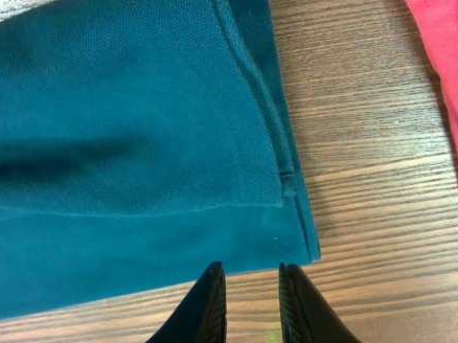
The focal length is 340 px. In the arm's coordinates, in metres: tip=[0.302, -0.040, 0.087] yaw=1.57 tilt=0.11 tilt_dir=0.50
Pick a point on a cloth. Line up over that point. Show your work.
Cloth: at (115, 177)
Spot straight below the gripper: (251, 138)
Gap right in the picture ≈ -0.070 m
Gap up in the picture ≈ -0.020 m
Picture right, in the arm's axes = (cos(yaw), sin(yaw)) = (cos(1.57), sin(1.57)) = (0.001, 1.000)
Picture up, in the arm's axes = (-sin(yaw), cos(yaw)) = (-1.000, 0.001)
Move = gap right * picture right + gap up * picture up = -0.070 * (0.001, 1.000) + (-0.020) * (-1.000, 0.001) = (0.020, -0.070) m
Target = tip + move = (0.302, -0.040) + (0.020, -0.070) = (0.322, -0.110) m
Length of the move = sqrt(0.020^2 + (-0.070)^2) = 0.073 m
Lined up before the move (within 0.02 m)? 0.073 >= 0.02, so no
